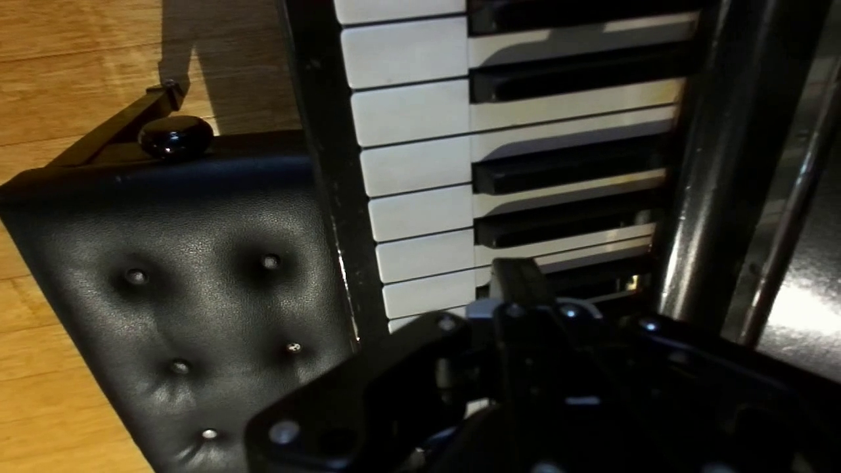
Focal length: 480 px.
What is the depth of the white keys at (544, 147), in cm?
22.3
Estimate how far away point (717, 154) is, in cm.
20.7
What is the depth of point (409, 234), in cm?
22.9
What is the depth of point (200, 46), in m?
0.852
